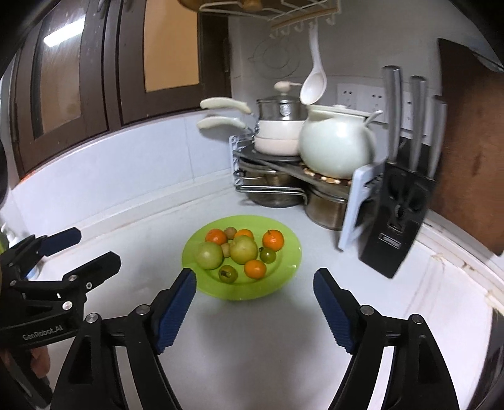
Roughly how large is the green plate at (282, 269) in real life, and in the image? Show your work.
True size ≈ 21.5 cm
Edge pixels: (182, 261), (301, 253)
Apparent size = √((301 - 182)² + (261 - 253)²) = 119 px
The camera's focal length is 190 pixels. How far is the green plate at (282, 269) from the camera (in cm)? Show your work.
Distance from the camera = focal length · true size / apparent size = 190 · 21.5 / 119 = 34.3 cm
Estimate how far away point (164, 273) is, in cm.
32.7
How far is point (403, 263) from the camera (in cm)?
30.5
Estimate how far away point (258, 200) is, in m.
0.52
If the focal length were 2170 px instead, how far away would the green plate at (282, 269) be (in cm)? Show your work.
Distance from the camera = focal length · true size / apparent size = 2170 · 21.5 / 119 = 392.1 cm
